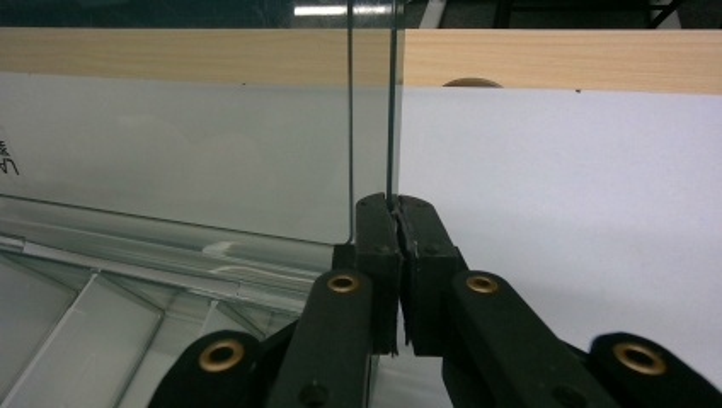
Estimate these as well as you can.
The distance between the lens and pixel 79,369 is 0.123 m.
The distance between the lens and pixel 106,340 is 0.132 m.
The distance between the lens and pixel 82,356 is 0.124 m.
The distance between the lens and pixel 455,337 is 0.071 m.
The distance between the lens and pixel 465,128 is 0.192 m.
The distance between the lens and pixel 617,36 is 0.255 m.
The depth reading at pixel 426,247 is 0.078 m.
